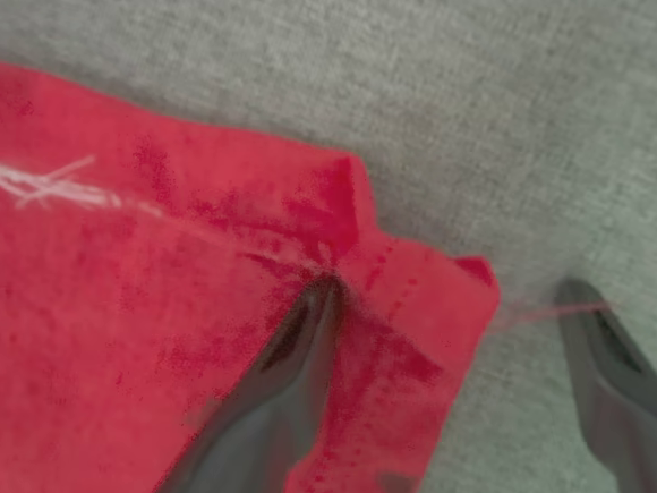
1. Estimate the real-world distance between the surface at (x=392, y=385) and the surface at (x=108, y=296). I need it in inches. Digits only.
2.0
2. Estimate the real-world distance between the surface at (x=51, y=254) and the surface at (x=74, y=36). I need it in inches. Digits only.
1.4
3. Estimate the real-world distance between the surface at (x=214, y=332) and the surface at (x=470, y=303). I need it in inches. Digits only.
1.8
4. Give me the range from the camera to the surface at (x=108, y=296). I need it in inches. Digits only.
4.0
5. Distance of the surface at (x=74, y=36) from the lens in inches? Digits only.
3.8
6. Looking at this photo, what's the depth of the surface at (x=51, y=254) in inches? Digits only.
4.0
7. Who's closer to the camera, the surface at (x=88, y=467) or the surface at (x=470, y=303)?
surface at (x=470, y=303)
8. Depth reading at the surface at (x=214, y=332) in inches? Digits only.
4.0
